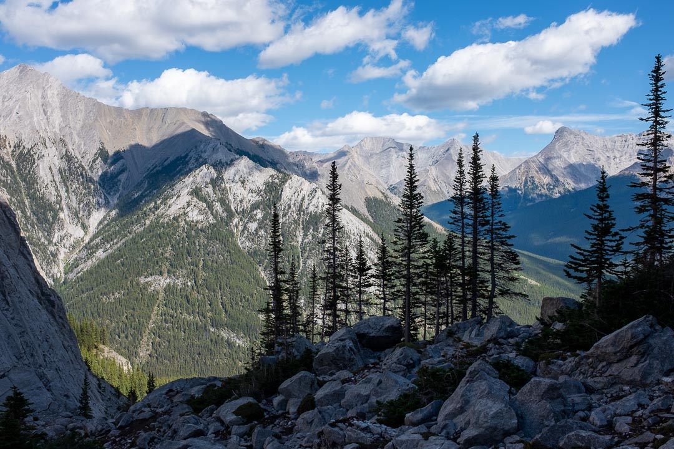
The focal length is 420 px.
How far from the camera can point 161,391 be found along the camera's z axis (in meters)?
39.9

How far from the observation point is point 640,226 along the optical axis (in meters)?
35.4

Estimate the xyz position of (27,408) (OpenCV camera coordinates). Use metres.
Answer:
(-23.66, 14.11, 31.94)

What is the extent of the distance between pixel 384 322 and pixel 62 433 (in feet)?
92.1

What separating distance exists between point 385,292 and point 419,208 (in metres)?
18.7

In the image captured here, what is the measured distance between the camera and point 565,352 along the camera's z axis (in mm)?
25000

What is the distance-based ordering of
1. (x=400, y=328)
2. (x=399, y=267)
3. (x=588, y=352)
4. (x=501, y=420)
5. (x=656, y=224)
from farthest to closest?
1. (x=399, y=267)
2. (x=400, y=328)
3. (x=656, y=224)
4. (x=588, y=352)
5. (x=501, y=420)

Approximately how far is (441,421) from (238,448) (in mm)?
10985

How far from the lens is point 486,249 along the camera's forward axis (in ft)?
160

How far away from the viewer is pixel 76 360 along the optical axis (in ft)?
216

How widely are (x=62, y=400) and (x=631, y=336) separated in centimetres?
5484

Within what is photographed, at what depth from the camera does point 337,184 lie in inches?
1997

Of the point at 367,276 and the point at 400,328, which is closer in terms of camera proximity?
the point at 400,328

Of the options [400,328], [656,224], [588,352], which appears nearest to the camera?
[588,352]

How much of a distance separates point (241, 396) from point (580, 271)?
28.4 m

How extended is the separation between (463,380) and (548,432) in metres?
5.36

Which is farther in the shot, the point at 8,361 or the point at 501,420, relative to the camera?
the point at 8,361

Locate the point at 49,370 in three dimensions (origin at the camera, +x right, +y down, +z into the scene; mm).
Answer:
(-36357, 18435, 52812)

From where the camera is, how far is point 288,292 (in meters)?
55.6

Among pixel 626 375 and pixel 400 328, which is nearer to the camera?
pixel 626 375

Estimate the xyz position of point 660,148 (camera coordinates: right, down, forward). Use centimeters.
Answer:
(2861, -670, 3691)

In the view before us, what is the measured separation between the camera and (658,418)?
49.5 ft

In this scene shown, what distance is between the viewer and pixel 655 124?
36.2m
